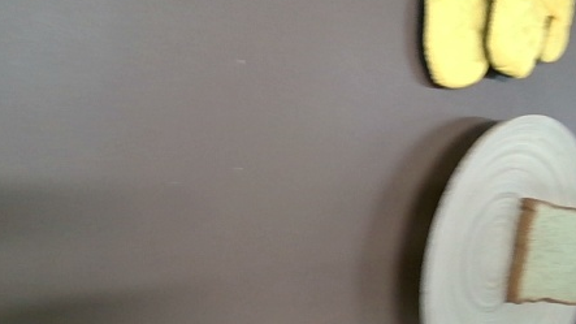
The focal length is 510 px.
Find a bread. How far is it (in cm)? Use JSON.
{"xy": [566, 255], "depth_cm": 55.0}
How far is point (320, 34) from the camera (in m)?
0.388
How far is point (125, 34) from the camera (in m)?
0.308
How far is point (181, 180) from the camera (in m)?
0.340
